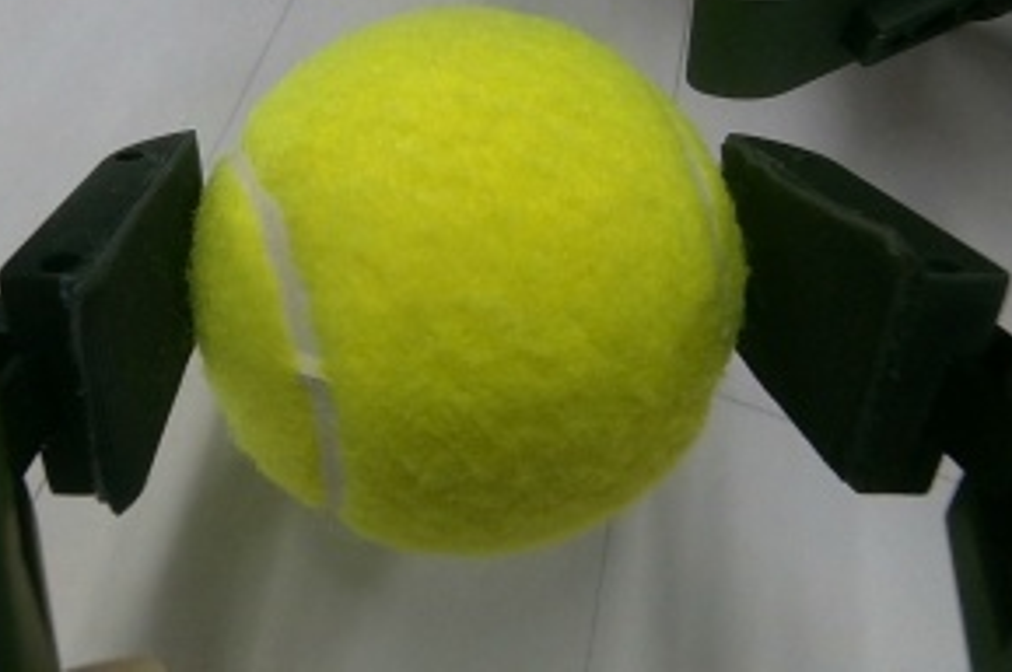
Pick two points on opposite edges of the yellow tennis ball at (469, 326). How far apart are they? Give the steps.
Physical span ≈ 5.5 cm
Edge pixels: (469, 8), (469, 554)
Span in pixels = 554 - 8 = 546 px
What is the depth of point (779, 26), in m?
0.099
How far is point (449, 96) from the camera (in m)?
0.067
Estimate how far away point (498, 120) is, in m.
0.065
